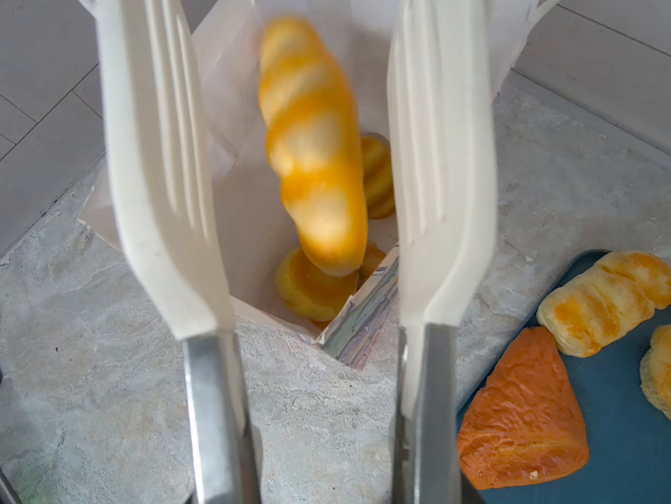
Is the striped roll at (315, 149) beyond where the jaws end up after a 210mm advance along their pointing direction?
no
